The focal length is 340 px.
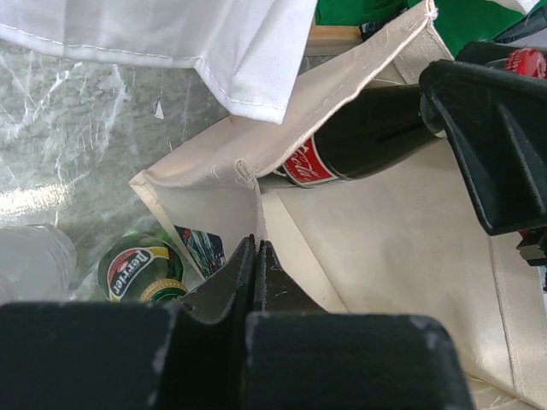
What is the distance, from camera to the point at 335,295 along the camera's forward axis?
0.463m

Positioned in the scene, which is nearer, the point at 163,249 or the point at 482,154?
the point at 482,154

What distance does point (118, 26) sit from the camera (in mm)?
91

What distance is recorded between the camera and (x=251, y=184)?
152 millimetres

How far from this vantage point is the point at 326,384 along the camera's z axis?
2.9cm

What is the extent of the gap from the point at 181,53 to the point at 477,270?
0.280m

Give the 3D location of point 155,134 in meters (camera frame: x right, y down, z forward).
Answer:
(-0.125, -0.078, 0.360)

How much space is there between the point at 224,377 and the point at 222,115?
14.42 inches

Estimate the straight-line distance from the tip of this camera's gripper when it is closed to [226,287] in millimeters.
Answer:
59

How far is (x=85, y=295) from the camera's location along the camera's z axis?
32.5cm

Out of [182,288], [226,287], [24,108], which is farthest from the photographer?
[24,108]

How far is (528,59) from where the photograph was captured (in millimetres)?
136

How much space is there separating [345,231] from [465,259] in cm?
13.6

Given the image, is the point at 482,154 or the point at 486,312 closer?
the point at 482,154

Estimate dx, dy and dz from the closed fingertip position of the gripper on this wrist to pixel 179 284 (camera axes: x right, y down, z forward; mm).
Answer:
(-47, 27, 41)

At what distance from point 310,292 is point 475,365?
0.199 m

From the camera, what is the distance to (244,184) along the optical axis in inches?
6.18

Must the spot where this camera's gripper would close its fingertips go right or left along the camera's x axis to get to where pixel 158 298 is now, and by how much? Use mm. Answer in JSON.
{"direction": "left", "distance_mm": 55}

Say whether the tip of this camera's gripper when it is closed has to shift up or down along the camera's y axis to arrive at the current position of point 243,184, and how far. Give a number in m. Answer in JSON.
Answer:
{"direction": "up", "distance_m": 0.028}

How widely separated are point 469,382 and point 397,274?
11.4 centimetres

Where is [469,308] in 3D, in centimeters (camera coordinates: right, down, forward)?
(17.3, 8.9, 29.1)

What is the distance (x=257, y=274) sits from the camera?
104 mm

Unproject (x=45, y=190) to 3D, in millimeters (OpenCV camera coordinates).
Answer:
(-213, -16, 312)

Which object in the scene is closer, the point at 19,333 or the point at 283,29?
the point at 19,333

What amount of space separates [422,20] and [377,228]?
0.220 meters

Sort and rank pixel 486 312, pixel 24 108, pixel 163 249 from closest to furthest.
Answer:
pixel 163 249 < pixel 486 312 < pixel 24 108

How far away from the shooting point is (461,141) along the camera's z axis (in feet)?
0.498
